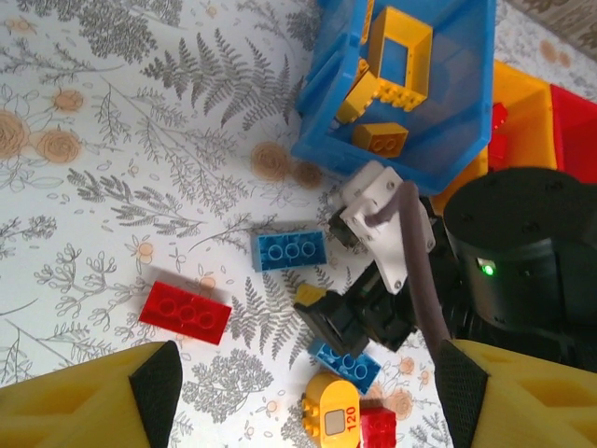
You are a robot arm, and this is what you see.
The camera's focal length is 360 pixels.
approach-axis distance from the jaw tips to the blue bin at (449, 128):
0.294 metres.
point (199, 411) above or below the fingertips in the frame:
Below.
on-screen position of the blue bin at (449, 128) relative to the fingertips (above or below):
Above.
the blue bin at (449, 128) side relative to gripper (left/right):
Right.
